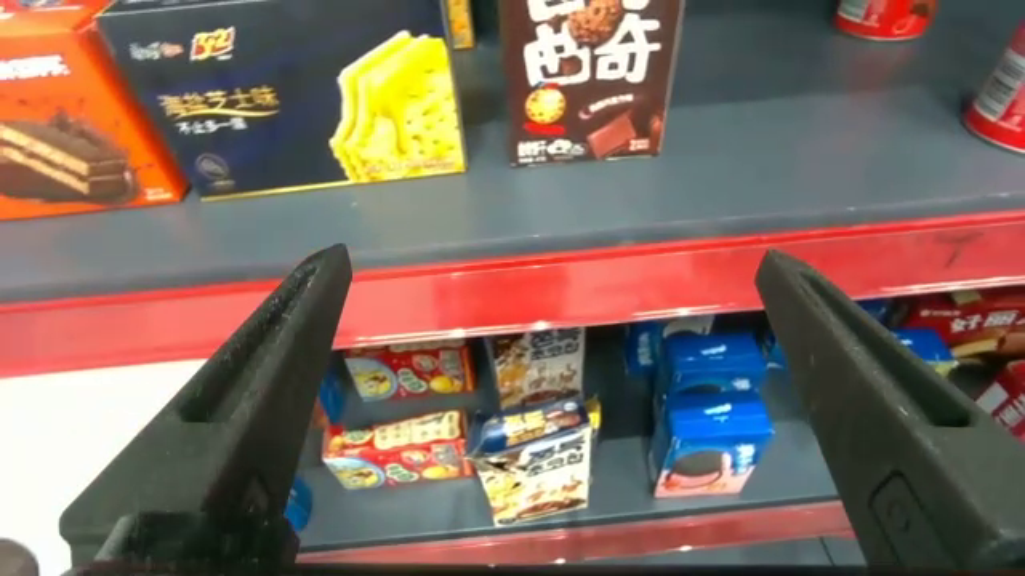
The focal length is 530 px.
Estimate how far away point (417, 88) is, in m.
0.274
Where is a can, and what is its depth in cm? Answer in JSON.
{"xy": [995, 114], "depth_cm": 30.8}
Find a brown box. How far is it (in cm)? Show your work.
Position in the image: (588, 48)
Edges: (508, 83), (670, 83)
Size in pixels = 670 - 508 = 162 px
True size ≈ 8.9 cm
Distance from the camera = focal length × true size / size in pixels = 530 × 8.9 / 162 = 29.1 cm
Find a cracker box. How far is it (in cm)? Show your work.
Position in the image: (297, 88)
Edges: (140, 100), (455, 100)
Size in pixels = 455 - 140 = 315 px
True size ≈ 15.6 cm
Distance from the camera = focal length × true size / size in pixels = 530 × 15.6 / 315 = 26.2 cm
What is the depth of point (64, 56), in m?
0.247
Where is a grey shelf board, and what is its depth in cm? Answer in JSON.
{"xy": [820, 141], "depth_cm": 32.8}
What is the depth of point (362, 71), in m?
0.264
